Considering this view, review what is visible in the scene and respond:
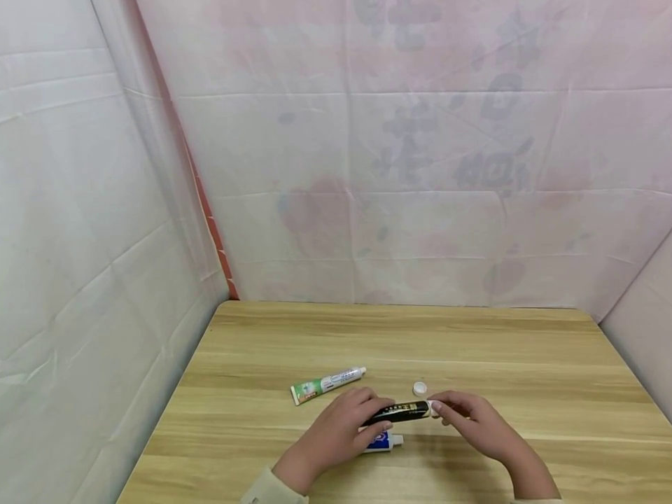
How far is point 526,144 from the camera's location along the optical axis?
565 millimetres

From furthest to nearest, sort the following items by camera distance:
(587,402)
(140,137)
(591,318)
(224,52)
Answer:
(591,318) > (587,402) > (140,137) > (224,52)

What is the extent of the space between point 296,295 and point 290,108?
1.732 ft

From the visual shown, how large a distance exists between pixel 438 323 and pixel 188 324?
0.615 metres

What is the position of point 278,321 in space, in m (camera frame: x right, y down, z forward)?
(-0.148, 0.203, 0.850)

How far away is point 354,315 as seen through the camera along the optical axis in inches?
34.34

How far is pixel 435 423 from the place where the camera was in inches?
24.98

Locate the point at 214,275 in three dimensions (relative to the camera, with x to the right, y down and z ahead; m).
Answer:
(-0.316, 0.068, 0.858)

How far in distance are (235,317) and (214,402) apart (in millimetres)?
248

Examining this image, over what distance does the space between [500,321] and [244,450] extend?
66.9cm

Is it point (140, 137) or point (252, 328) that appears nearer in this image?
point (140, 137)

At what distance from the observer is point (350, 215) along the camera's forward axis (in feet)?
2.290

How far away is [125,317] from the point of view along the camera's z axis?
58.9 cm

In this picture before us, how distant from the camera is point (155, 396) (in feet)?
2.173

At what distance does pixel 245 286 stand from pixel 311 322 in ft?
0.683

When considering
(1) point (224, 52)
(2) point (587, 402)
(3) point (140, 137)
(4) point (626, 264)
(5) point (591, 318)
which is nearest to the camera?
(1) point (224, 52)

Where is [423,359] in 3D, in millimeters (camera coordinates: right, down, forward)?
(203, 279, 744)

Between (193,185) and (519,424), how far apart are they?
2.740ft

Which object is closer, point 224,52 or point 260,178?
point 224,52

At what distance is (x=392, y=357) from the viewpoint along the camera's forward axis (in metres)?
0.751

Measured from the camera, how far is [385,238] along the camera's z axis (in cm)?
73.7

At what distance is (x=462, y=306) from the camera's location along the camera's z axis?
0.874 m
